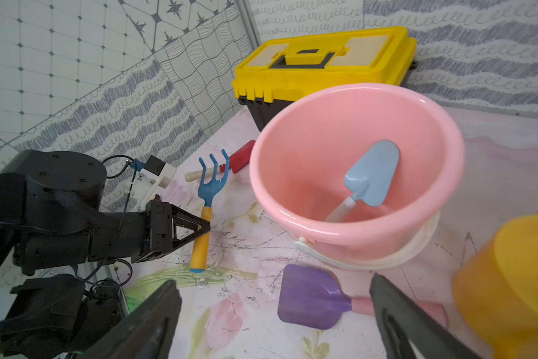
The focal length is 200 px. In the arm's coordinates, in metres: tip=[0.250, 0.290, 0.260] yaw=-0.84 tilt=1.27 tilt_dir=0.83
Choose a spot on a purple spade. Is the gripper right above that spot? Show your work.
Purple spade: at (309, 297)
Spot straight below the gripper: (327, 355)
Gap right in the picture ~ -0.015 m
Gap up in the picture ~ 0.061 m
Picture right, in the arm's axes = (cos(yaw), sin(yaw)) = (cos(-0.84), sin(-0.84)) = (0.667, -0.745)
Picture up, in the arm's axes = (-sin(yaw), cos(yaw)) = (0.745, 0.667)
Move = gap right * picture right + gap up * picture up = -0.015 * (0.667, -0.745) + 0.061 * (0.745, 0.667) = (0.035, 0.052) m
Goal = tip + move = (0.250, 0.290) + (0.035, 0.052) = (0.285, 0.342) m
Length of the move = sqrt(0.035**2 + 0.052**2) = 0.063 m
Lined up (within 0.02 m)? 0.063 >= 0.02, so no
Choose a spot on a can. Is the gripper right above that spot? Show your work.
Can: at (503, 272)
Spot straight below the gripper: (327, 355)
Gap right in the picture ~ 0.162 m
Gap up in the picture ~ 0.036 m
Picture right, in the arm's axes = (cos(yaw), sin(yaw)) = (cos(-0.84), sin(-0.84)) = (0.667, -0.745)
Picture up, in the arm's axes = (-sin(yaw), cos(yaw)) = (0.745, 0.667)
Move = gap right * picture right + gap up * picture up = 0.162 * (0.667, -0.745) + 0.036 * (0.745, 0.667) = (0.135, -0.097) m
Goal = tip + move = (0.250, 0.290) + (0.135, -0.097) = (0.385, 0.193) m
Length of the move = sqrt(0.135**2 + (-0.097)**2) = 0.166 m
Lined up (within 0.02 m)? 0.166 >= 0.02, so no
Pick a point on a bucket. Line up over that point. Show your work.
Bucket: at (299, 172)
Spot straight below the gripper: (327, 355)
Gap right in the picture ~ 0.000 m
Gap up in the picture ~ 0.222 m
Picture right, in the arm's axes = (cos(yaw), sin(yaw)) = (cos(-0.84), sin(-0.84)) = (0.667, -0.745)
Picture up, in the arm's axes = (-sin(yaw), cos(yaw)) = (0.745, 0.667)
Move = gap right * picture right + gap up * picture up = 0.000 * (0.667, -0.745) + 0.222 * (0.745, 0.667) = (0.165, 0.148) m
Goal = tip + move = (0.250, 0.290) + (0.165, 0.148) = (0.415, 0.438) m
Length of the move = sqrt(0.165**2 + 0.148**2) = 0.222 m
Lined up already (within 0.02 m)? 0.222 >= 0.02, so no
